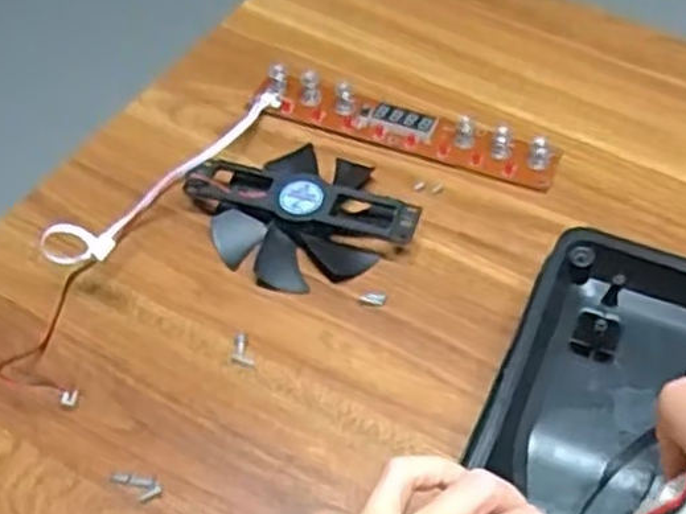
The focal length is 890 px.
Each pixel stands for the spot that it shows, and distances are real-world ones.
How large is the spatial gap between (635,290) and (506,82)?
219mm

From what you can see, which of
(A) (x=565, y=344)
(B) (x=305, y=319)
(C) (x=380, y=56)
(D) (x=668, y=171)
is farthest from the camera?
(C) (x=380, y=56)

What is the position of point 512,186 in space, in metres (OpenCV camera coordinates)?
(0.107, -0.044, 0.555)

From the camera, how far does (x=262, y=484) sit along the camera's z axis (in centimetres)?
44.4

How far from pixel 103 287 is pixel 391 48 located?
0.910ft

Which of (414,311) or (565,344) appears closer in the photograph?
(565,344)

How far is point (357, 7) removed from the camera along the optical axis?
2.272 ft

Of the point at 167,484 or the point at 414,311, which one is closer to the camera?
the point at 167,484

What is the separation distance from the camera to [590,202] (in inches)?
21.53

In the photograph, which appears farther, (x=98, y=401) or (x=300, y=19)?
(x=300, y=19)

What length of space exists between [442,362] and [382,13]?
0.320 meters

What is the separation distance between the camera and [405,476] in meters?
0.358

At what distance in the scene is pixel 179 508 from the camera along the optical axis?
0.438 m

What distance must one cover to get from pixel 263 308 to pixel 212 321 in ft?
0.097

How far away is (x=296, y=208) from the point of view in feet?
1.731

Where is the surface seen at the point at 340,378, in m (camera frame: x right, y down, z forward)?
(-0.001, 0.066, 0.476)

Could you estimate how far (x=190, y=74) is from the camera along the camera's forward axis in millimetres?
638

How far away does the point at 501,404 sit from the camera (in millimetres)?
405

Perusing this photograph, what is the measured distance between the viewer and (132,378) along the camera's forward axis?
0.483 metres

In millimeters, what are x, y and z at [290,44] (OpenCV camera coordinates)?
(-37, -154, 660)

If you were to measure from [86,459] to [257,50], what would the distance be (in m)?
0.325

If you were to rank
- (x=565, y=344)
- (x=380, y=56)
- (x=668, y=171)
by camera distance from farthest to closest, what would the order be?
(x=380, y=56), (x=668, y=171), (x=565, y=344)

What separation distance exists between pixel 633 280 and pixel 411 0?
33.1 cm
